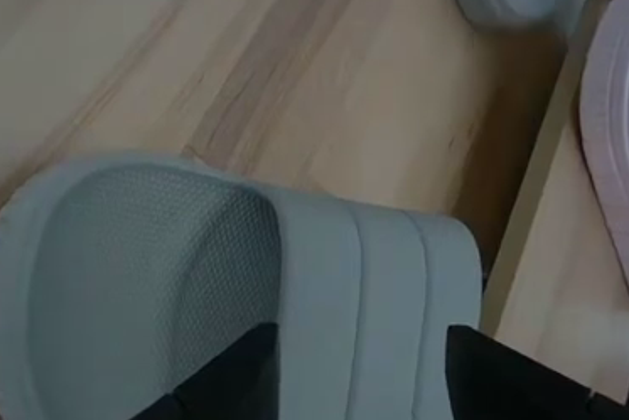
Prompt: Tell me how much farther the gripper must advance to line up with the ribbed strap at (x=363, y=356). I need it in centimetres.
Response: 3.4 cm

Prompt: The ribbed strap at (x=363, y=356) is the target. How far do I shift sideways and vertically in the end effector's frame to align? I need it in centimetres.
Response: right: 0.3 cm, down: 2.0 cm

